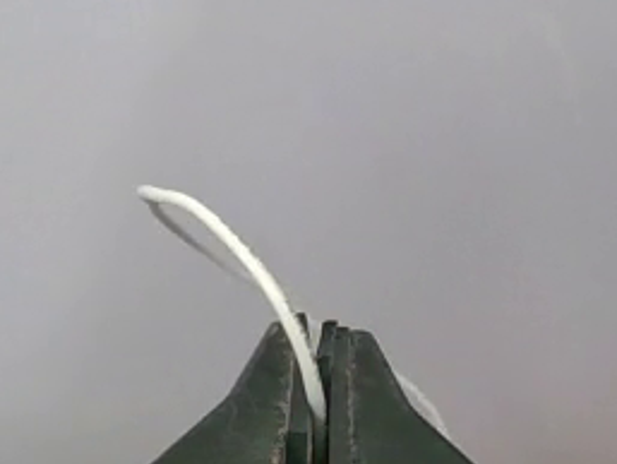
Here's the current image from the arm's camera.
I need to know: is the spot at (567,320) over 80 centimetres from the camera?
no

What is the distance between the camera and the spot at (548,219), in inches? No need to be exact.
about 19 inches

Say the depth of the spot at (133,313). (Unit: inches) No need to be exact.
about 18 inches

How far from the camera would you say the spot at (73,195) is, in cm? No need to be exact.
about 43 centimetres

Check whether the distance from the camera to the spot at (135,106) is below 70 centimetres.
yes

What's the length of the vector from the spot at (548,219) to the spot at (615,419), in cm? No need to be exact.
about 15 centimetres

